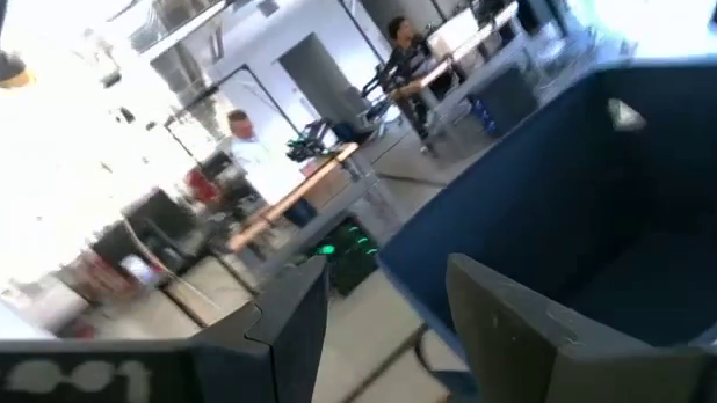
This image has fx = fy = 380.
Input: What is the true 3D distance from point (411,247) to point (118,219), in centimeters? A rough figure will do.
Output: 310
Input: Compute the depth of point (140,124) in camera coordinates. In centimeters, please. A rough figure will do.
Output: 319
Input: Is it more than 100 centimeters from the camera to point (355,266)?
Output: yes
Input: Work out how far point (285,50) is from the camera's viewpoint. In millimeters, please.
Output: 3714
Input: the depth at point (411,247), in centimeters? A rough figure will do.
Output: 46
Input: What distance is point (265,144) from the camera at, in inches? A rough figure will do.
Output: 139
